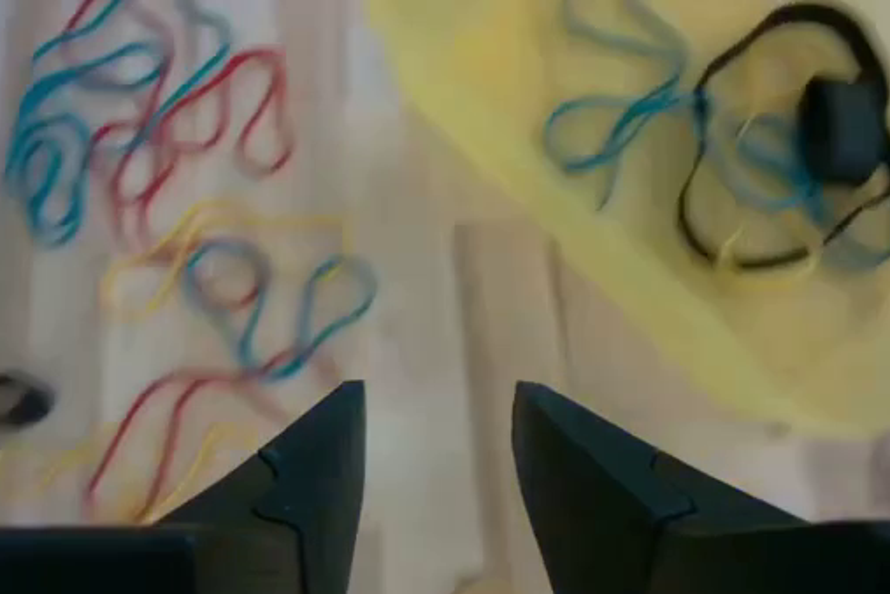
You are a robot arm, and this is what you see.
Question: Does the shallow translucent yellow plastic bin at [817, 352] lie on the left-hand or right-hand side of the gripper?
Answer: right

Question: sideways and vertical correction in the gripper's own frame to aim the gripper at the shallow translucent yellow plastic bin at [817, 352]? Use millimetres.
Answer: right: 166 and down: 44

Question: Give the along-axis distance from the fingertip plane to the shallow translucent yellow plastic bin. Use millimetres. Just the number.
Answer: 122

